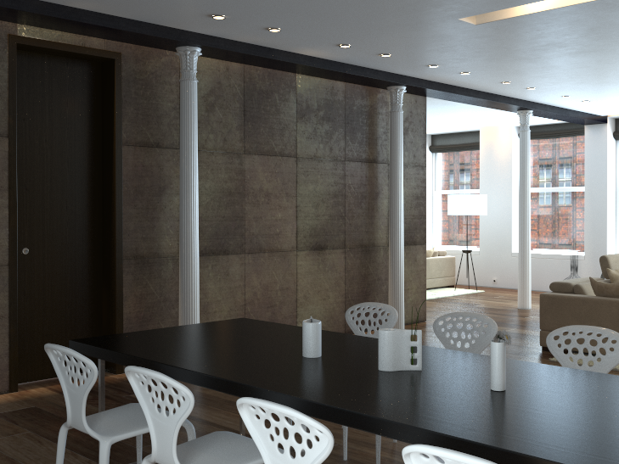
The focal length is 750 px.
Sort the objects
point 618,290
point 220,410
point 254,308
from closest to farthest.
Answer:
point 220,410 → point 618,290 → point 254,308

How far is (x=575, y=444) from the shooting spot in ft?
7.27

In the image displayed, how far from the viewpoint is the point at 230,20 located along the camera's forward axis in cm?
620

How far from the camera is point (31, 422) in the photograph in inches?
202

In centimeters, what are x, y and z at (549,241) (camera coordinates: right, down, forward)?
(435, 17, 1354)

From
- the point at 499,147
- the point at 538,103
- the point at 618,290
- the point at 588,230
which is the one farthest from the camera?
the point at 499,147

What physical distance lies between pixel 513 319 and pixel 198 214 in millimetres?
4966

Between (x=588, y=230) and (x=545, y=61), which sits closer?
(x=545, y=61)

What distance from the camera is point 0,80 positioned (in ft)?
19.3

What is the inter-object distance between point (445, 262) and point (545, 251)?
1815 mm

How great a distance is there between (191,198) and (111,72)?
1289mm

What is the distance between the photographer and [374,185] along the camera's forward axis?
8.96 m

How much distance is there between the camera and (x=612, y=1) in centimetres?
556

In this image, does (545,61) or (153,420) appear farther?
(545,61)

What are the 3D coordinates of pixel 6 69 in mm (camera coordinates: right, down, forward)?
(-2358, -1263, 5902)

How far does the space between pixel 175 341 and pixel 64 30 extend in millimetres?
3336

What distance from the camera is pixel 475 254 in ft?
46.9

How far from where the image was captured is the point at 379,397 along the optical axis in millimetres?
2787

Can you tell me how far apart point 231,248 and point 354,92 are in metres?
2.51

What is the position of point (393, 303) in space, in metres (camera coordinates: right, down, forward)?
(0.99, 0.84, 8.85)

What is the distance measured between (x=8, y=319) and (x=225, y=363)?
321 cm

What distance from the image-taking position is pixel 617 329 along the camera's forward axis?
705 cm

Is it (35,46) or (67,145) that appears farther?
(67,145)
